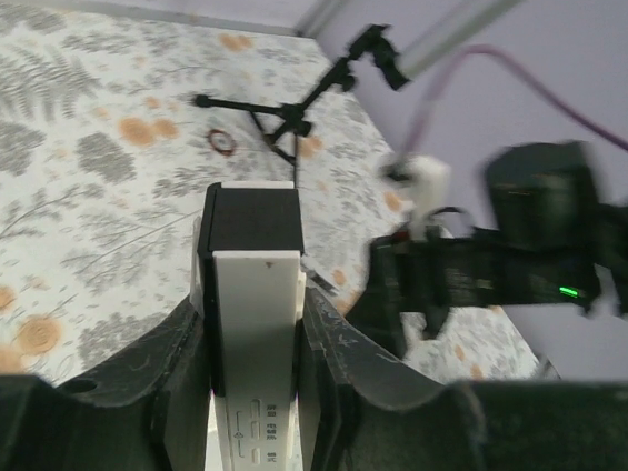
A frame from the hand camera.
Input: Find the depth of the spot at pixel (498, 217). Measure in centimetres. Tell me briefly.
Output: Roughly 33.2 centimeters.
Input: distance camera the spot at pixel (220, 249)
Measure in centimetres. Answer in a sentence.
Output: I'd say 10.0 centimeters.
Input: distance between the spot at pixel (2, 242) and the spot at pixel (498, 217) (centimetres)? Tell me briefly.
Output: Straight line: 36.5 centimeters.
